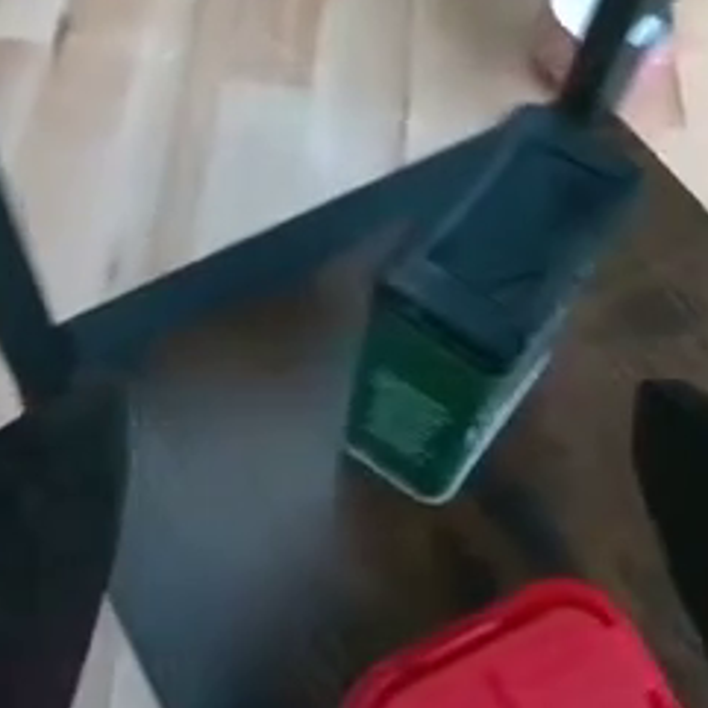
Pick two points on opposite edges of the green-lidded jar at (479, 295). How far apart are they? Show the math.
Real size ≈ 9.3 cm
Edge pixels: (366, 461), (593, 132)
Size in pixels = √((593 - 366)² + (461 - 132)²) = 400 px
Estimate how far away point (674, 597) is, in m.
0.22
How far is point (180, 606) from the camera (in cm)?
22.1
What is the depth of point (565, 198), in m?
0.18
